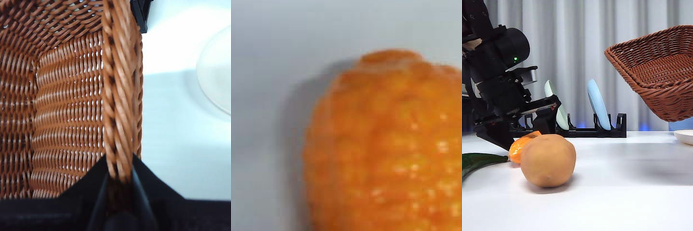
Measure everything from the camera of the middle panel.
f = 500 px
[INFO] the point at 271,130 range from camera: 16.1 centimetres
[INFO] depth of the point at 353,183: 10.7 centimetres
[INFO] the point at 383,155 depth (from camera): 10.5 centimetres
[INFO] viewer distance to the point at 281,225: 15.4 centimetres
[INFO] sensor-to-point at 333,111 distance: 11.4 centimetres
